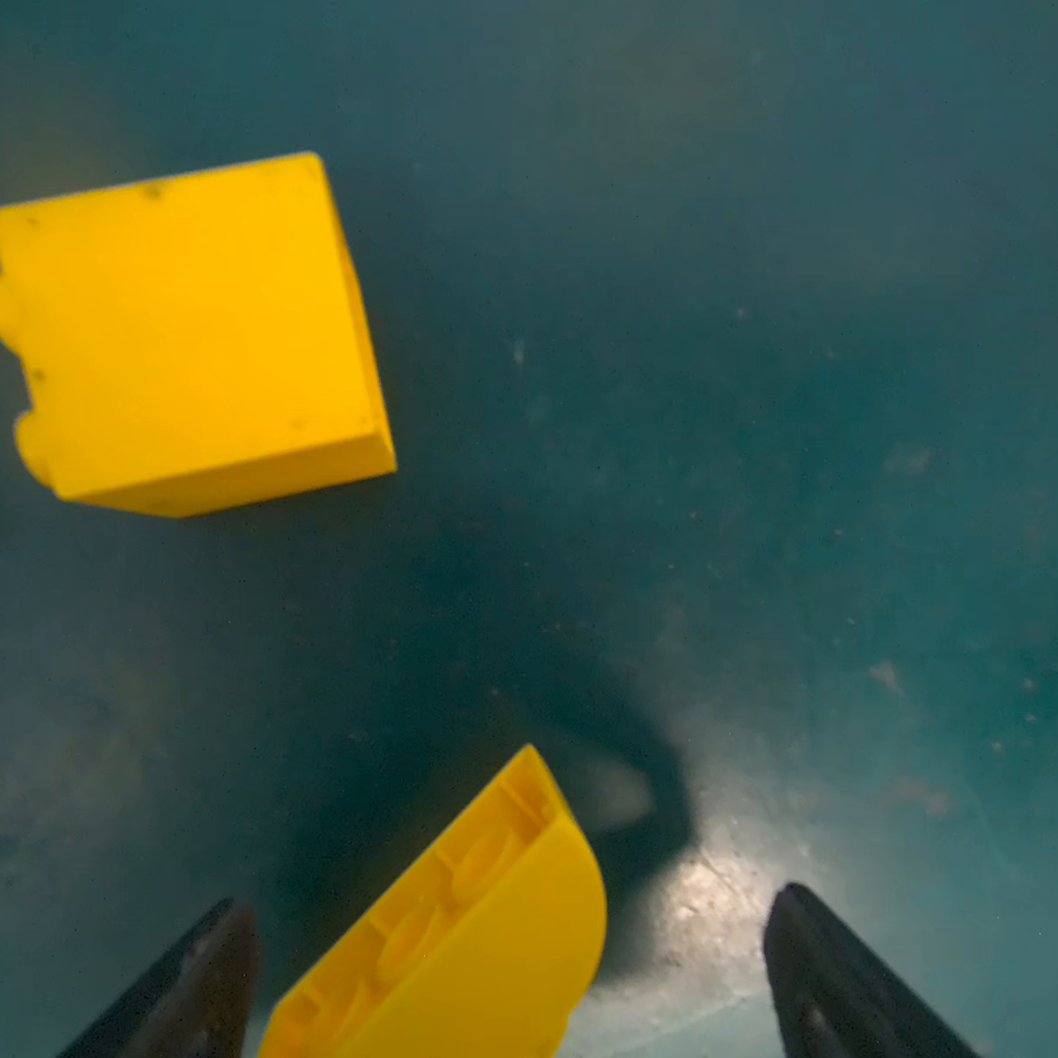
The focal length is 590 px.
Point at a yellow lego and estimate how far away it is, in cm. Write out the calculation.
Location: (174, 306)
Endpoints: (25, 376), (362, 304)
Size in the image = sqrt((362 - 25)^2 + (376 - 304)^2) = 345 px
Physical size ≈ 4.0 cm
Depth = focal length * physical size / size in the image = 590 * 4.0 / 345 = 6.8 cm
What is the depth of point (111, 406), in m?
0.071
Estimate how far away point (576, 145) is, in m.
0.104
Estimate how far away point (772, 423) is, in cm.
10.9
